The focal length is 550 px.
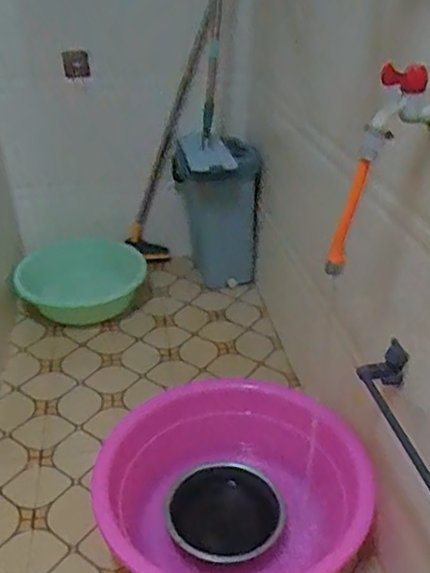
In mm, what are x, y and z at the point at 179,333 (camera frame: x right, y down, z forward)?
(-92, 121, 1413)

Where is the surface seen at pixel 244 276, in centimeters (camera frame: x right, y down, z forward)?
(8.4, -2.7, 158.8)

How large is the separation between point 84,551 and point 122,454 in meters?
0.175

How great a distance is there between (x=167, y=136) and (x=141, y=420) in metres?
0.735

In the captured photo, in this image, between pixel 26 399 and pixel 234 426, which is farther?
pixel 26 399

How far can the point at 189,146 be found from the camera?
1.431m

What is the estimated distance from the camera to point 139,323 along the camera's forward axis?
1419 millimetres

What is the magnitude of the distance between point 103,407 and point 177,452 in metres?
0.269

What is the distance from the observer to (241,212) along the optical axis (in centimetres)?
151.1

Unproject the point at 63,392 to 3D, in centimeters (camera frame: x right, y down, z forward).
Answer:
(-35.7, 24.9, 129.8)

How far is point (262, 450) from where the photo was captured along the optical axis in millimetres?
1047

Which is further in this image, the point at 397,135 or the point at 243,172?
the point at 243,172

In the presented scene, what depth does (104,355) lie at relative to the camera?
1.364 meters

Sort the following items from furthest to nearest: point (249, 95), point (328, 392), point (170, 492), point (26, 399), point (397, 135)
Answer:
point (249, 95) > point (26, 399) > point (328, 392) > point (170, 492) > point (397, 135)

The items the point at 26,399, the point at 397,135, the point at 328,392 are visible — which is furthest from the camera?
the point at 26,399

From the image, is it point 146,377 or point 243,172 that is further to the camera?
point 243,172

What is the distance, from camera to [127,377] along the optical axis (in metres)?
1.320

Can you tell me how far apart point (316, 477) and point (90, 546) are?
410 mm

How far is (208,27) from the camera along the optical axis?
129.5 centimetres

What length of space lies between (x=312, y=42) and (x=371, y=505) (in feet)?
3.899

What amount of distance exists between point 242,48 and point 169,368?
78.4 centimetres

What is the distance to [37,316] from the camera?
56.16 inches

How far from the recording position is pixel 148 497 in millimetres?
940
